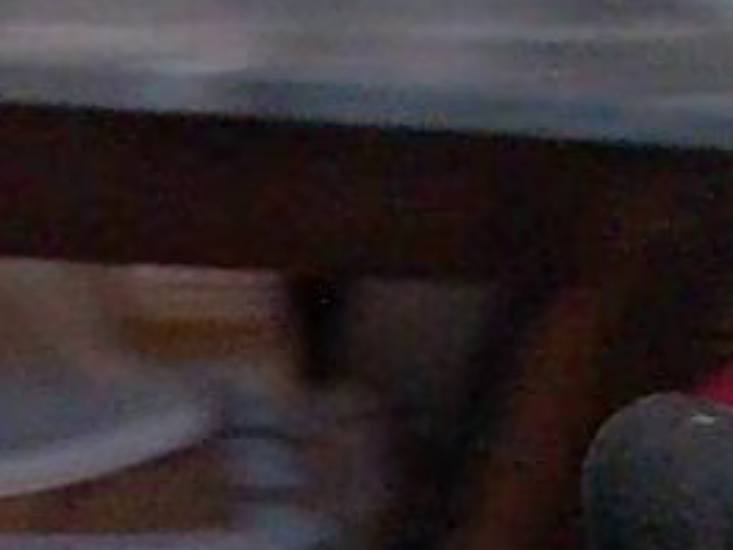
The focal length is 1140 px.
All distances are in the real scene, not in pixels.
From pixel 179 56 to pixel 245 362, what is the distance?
0.577m

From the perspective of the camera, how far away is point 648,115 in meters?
0.431

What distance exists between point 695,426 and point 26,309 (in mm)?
889

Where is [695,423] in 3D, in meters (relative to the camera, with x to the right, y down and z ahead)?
(0.026, 0.012, 0.096)

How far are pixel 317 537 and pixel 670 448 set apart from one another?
77.1cm

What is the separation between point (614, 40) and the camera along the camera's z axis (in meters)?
0.493

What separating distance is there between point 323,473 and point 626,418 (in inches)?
31.85

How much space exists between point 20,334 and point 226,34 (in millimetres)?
554

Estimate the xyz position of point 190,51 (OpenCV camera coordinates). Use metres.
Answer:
(-0.061, -0.077, 0.397)

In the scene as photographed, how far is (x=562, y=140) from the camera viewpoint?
42.9cm

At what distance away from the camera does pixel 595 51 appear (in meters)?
0.477

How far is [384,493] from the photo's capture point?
99.6cm

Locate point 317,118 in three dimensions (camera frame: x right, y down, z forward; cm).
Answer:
(-1.7, -5.3, 39.8)

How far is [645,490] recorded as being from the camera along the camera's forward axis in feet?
0.312

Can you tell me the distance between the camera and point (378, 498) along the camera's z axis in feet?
3.262

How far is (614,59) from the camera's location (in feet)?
1.540

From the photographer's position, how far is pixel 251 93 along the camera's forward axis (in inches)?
15.28
